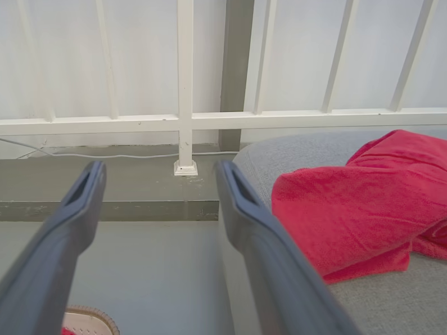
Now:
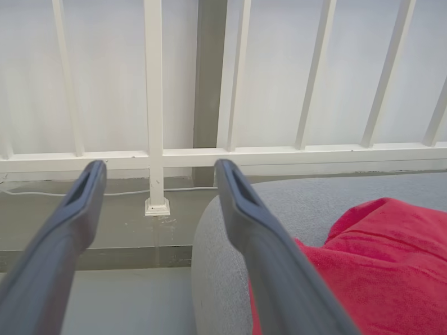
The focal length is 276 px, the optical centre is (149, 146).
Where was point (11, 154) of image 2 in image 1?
[54, 117]
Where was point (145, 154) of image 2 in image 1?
[175, 117]
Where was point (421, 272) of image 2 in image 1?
[416, 174]
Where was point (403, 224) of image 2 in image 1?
[406, 145]
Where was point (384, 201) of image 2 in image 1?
[394, 132]
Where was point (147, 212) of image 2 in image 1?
[176, 172]
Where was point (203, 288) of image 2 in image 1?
hidden
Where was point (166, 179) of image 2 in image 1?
[194, 143]
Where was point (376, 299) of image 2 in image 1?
[378, 197]
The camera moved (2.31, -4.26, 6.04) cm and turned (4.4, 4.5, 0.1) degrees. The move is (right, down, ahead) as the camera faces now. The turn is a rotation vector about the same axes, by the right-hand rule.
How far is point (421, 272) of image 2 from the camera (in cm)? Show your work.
In image 1: (416, 174)
Lens distortion: too large to triangulate
Estimated depth ~ 17.1 cm
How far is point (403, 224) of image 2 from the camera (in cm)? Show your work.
In image 1: (406, 145)
Lens distortion: too large to triangulate
Estimated depth ~ 20.8 cm
